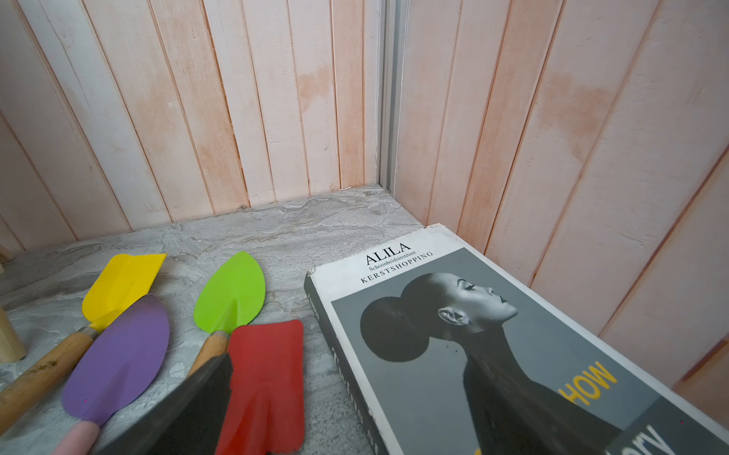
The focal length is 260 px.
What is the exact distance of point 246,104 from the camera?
42.0 centimetres

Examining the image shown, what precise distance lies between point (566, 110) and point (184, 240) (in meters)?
0.489

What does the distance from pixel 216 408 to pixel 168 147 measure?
0.442m

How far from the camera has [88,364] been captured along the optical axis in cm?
22.7

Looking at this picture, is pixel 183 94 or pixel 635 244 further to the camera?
pixel 183 94

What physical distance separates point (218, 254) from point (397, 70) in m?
0.402

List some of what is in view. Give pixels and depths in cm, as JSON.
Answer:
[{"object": "red shovel", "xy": [264, 374], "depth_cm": 20.8}, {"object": "book", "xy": [473, 315], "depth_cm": 20.8}, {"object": "green shovel", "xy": [230, 294], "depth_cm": 28.7}]

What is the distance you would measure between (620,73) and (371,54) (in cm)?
34.9

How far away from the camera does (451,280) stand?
24.0cm

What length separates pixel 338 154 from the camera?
505 mm

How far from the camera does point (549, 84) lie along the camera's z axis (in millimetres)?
243

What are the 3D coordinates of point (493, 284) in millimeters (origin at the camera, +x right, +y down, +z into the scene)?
(132, 52, 232)

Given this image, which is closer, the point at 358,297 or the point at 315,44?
the point at 358,297

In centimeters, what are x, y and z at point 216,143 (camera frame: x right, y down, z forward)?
(-22.4, -12.6, 43.0)

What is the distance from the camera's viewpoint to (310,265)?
33.2 centimetres

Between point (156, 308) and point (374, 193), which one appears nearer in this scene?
point (156, 308)

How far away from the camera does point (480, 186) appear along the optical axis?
33.7 cm

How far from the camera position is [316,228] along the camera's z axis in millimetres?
403
